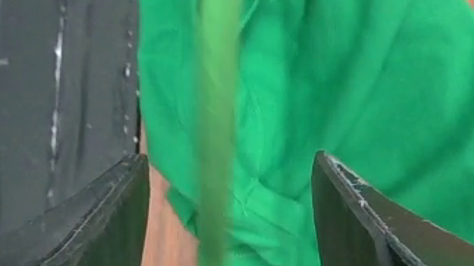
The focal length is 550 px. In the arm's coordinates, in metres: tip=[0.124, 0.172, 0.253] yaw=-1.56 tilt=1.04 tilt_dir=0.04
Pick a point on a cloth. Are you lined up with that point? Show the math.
Cloth: pixel (370, 64)
Where the gripper would land, going straight down: (247, 181)
Offset right in the image ≈ 0.080 m
Offset up in the image ≈ 0.074 m
Image right, in the arm's axes = (cos(yaw), sin(yaw)) = (cos(-1.56), sin(-1.56)) = (0.011, -1.000)
Image up, in the arm's axes = (-sin(yaw), cos(yaw)) = (1.000, 0.011)
Move = offset right · image right + offset up · image up = 0.080 · (0.011, -1.000) + 0.074 · (1.000, 0.011) = (0.075, -0.079) m
New position = tip + move = (0.124, 0.172) + (0.075, -0.079) = (0.199, 0.093) m
Distance to move = √(0.075² + (-0.079)²) = 0.109 m
Lined up (within 0.02 m)? 0.109 ≥ 0.02, so no
